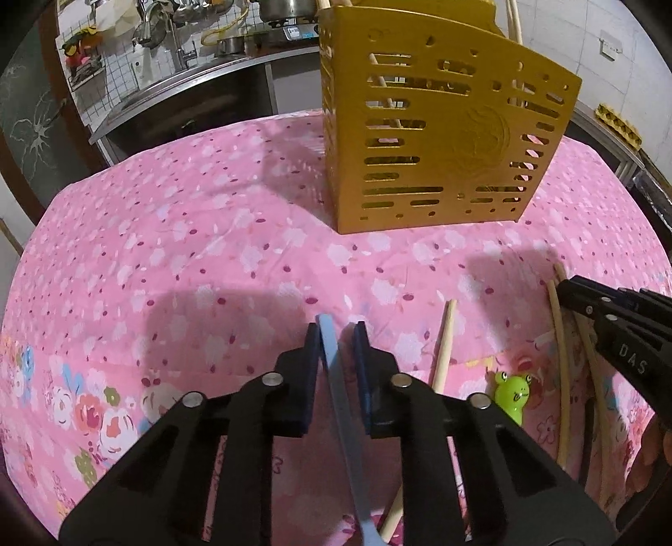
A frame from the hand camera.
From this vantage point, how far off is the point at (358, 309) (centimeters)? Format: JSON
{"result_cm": 13.3}

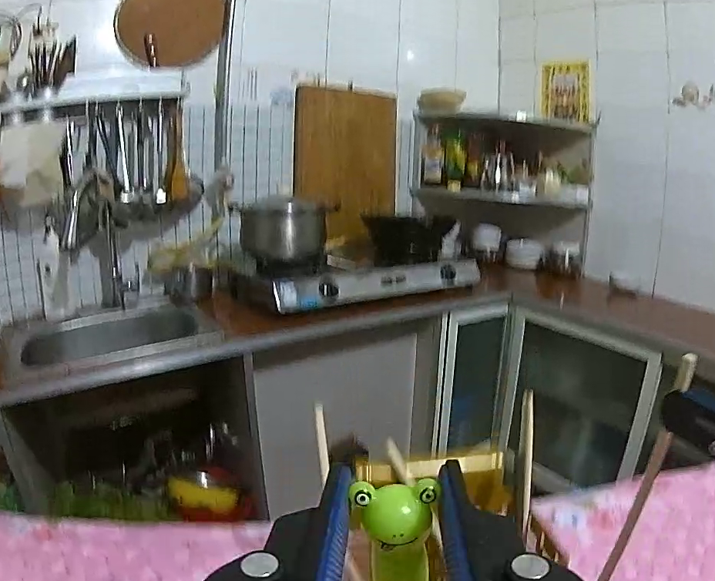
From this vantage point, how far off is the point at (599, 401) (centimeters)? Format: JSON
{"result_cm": 128.4}

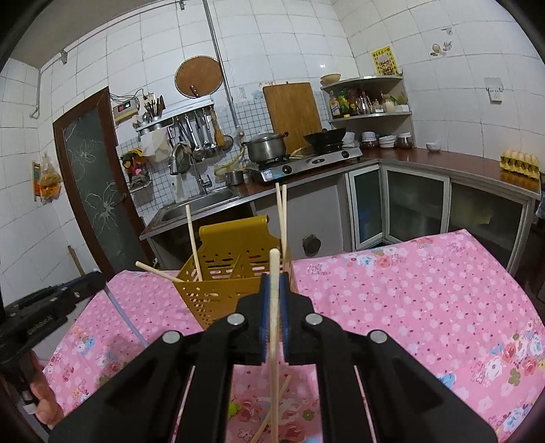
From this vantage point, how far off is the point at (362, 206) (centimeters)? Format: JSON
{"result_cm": 132.0}

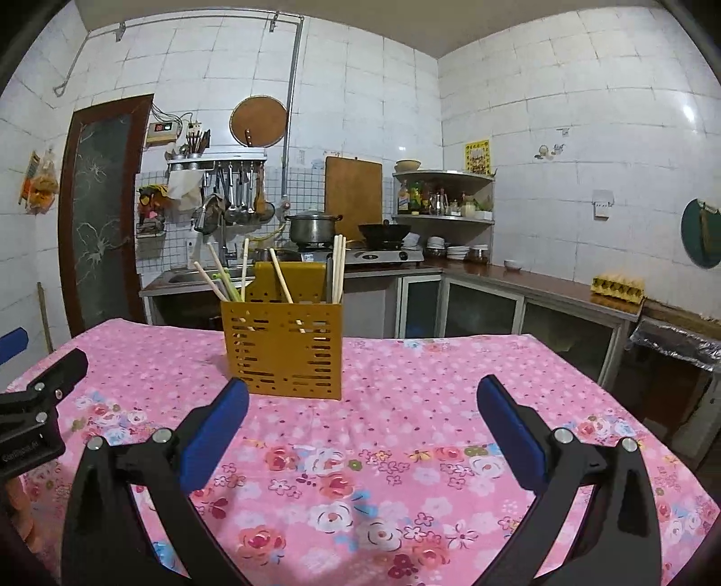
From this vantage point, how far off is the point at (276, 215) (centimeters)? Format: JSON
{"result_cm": 158.0}

